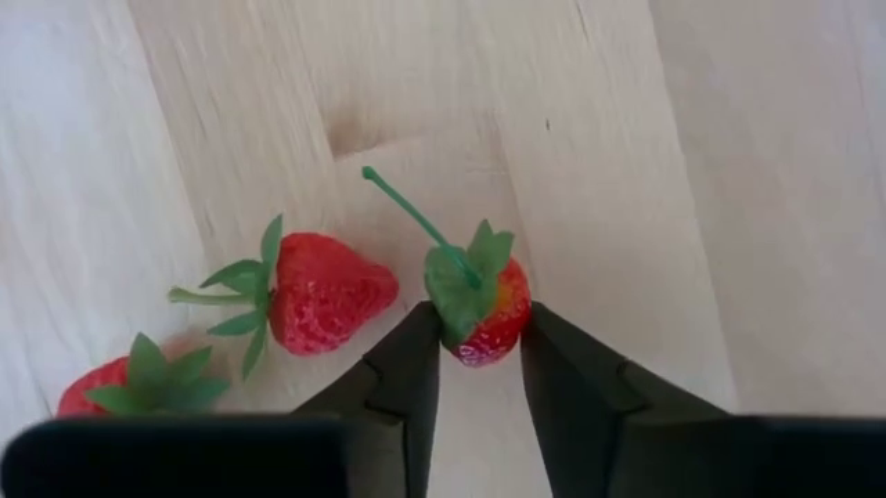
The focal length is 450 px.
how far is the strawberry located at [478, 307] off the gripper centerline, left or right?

0.1 inches to the left

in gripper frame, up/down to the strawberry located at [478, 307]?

0.4 inches up

